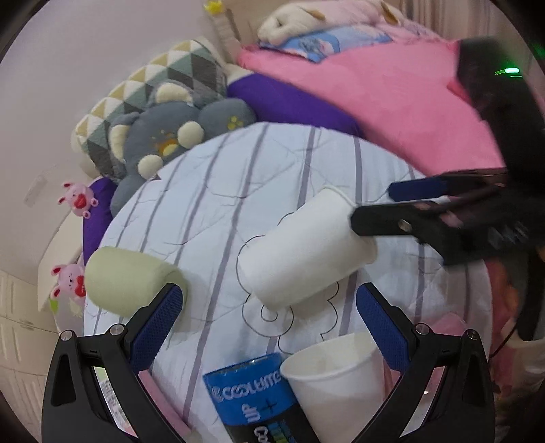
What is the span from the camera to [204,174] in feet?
0.858

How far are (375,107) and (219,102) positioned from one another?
1.614 feet

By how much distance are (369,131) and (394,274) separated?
41.7 centimetres

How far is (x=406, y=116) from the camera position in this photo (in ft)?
1.312

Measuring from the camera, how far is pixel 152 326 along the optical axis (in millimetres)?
72

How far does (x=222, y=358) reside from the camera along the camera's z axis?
16.1cm

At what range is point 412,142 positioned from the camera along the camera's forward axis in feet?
1.224

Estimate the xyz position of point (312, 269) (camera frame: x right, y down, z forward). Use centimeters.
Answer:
(2.9, 3.0, 13.5)

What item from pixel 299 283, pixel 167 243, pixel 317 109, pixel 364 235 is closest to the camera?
pixel 364 235

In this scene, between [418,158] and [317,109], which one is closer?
[418,158]

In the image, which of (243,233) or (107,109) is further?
(107,109)

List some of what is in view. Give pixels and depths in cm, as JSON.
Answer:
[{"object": "blue can", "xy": [252, 395], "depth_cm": 9.9}, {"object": "striped quilt", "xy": [211, 211], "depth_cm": 23.2}, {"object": "pale green cup", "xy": [129, 283], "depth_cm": 15.2}, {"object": "white paper cup", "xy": [302, 252], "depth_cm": 13.4}]

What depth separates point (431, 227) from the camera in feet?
0.226

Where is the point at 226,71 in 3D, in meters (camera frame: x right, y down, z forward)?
(-0.169, -0.607, 0.659)

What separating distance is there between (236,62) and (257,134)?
2.638 ft

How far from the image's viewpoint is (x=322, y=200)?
0.454 feet

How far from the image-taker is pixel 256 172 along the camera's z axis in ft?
0.786

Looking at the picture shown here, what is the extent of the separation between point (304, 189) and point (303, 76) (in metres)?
0.576
